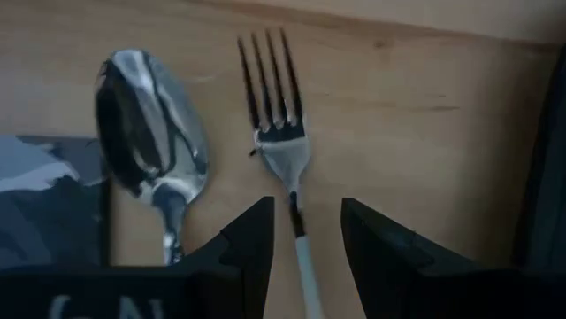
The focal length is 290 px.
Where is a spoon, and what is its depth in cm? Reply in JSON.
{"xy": [152, 137], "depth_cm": 10.4}
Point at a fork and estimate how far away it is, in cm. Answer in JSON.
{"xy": [279, 138], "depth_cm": 11.3}
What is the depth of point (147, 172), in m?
0.11
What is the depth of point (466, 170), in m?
0.11
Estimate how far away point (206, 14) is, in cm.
11.2
